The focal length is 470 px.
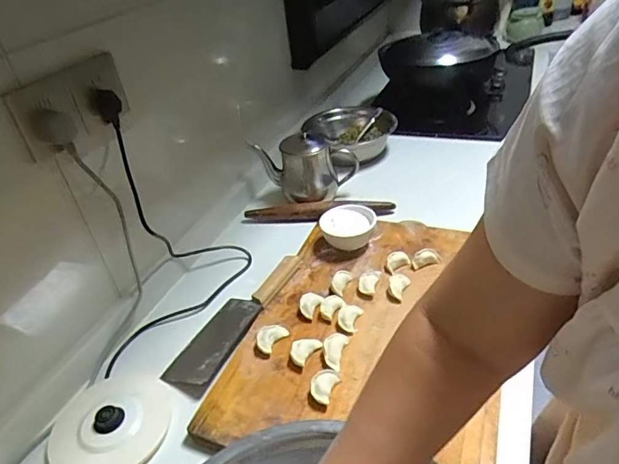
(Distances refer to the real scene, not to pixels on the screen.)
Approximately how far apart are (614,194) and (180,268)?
75.9 cm

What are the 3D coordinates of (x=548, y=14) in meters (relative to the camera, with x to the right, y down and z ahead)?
(1.213, -1.104, 2.383)

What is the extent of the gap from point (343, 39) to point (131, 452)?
145.8cm

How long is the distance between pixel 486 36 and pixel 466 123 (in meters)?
0.457

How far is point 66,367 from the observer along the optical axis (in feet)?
2.282

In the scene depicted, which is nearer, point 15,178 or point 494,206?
point 494,206

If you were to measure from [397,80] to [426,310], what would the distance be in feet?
3.274

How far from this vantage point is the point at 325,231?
838 millimetres

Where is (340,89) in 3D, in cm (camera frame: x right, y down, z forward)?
(11.5, -52.9, 174.0)

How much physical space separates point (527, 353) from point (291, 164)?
0.697m

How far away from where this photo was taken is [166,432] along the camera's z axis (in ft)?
1.990

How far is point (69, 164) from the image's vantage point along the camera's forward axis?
0.660 meters

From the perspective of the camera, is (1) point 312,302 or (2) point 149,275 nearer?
(1) point 312,302

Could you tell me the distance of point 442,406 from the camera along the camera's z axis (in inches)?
14.24

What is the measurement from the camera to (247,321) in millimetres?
720

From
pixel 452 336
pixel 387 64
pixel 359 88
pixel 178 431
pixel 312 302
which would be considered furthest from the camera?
pixel 359 88

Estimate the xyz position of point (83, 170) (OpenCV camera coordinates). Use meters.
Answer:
(-0.324, -0.088, 0.672)

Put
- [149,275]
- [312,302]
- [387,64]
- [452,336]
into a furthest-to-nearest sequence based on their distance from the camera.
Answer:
[387,64], [149,275], [312,302], [452,336]

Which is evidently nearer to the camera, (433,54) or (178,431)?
(178,431)

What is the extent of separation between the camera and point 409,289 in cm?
75.8

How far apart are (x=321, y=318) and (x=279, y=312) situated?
6.8 cm

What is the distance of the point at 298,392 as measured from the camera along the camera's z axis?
2.009 feet

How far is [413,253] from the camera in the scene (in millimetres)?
814
